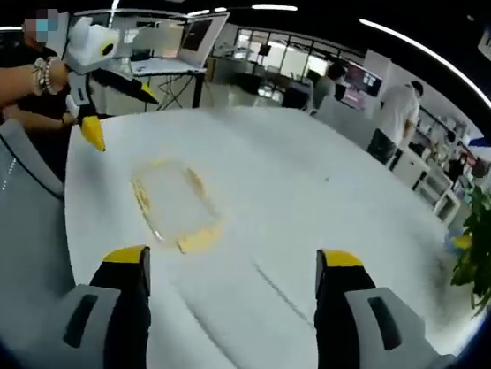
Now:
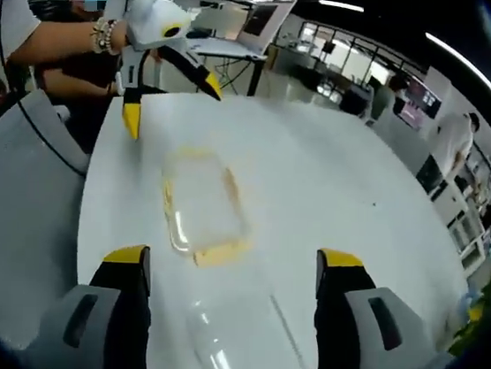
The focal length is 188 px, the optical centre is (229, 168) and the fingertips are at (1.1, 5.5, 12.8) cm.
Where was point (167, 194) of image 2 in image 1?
[142, 198]
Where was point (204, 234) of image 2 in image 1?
[182, 227]
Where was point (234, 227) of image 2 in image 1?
[208, 218]
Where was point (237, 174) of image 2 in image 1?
[198, 172]
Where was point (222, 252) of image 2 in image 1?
[201, 239]
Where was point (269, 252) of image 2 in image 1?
[244, 233]
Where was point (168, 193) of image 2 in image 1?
[143, 197]
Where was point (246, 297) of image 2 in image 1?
[233, 272]
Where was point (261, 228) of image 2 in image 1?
[231, 214]
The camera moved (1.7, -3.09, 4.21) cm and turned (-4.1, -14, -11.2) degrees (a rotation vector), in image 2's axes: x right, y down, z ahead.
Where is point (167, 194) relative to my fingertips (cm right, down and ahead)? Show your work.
Match in image 1: (142, 198)
Lens distortion: too large to triangulate
Estimated depth ≈ 27.1 cm
Right of the camera ≈ -9.5 cm
Down from the camera ≈ 3.9 cm
Offset = (right, down, depth) - fingertips = (-9.5, 3.9, 27.1) - (1.1, 5.5, 12.8) = (-10.6, -1.6, 14.3) cm
Would the fingertips close on that exact spot? no
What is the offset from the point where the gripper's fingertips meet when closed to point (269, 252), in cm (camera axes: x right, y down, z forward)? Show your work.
Match in image 1: (244, 233)
Lens distortion: too large to triangulate
Estimated depth ≈ 23.7 cm
Right of the camera ≈ 5.5 cm
Down from the camera ≈ 11.6 cm
Offset = (right, down, depth) - fingertips = (5.5, 11.6, 23.7) - (1.1, 5.5, 12.8) = (4.4, 6.1, 10.9) cm
Would the fingertips close on that exact spot? no
